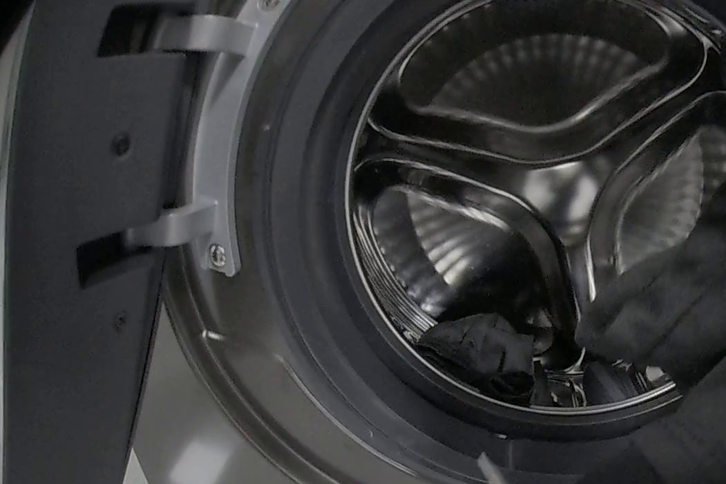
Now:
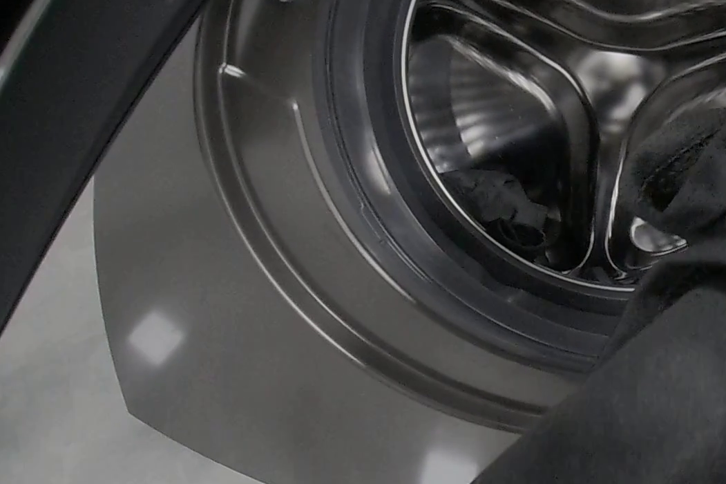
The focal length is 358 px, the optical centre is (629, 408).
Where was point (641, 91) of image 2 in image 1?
[592, 184]
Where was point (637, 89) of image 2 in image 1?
[588, 182]
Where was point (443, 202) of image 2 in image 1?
[432, 382]
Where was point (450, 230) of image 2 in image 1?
[448, 406]
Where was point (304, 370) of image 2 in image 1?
out of view
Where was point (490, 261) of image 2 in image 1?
[491, 419]
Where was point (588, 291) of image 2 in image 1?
[584, 418]
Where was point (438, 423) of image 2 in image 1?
out of view
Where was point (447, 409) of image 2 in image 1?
out of view
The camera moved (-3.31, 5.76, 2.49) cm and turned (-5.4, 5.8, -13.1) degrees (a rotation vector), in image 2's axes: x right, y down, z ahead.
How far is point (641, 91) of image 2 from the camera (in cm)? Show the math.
Match in image 1: (592, 184)
Lens distortion: too large to triangulate
Depth: about 31.5 cm
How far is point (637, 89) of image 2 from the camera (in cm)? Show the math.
Match in image 1: (588, 182)
Lens distortion: too large to triangulate
Depth: about 31.3 cm
